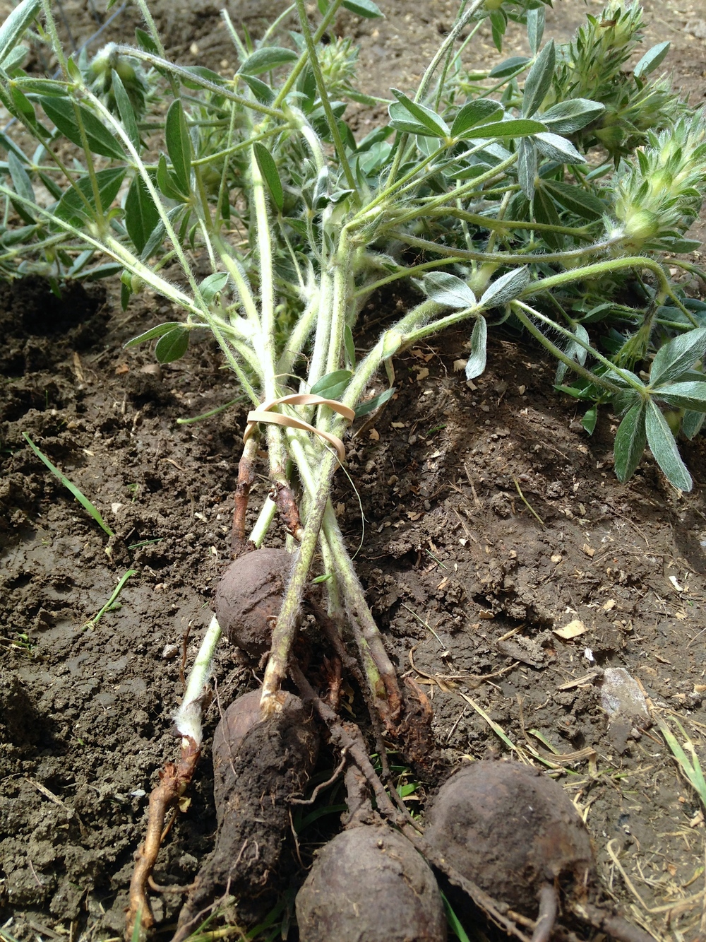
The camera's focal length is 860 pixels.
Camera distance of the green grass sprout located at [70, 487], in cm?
37.7 centimetres
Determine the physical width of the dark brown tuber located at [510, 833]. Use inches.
2.0 inches
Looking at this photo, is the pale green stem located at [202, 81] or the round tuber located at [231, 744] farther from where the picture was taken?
the pale green stem
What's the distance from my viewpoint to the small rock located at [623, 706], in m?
0.309 metres
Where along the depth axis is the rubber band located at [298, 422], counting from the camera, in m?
0.309 metres
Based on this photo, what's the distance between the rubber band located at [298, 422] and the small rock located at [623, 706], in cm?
15.4 centimetres
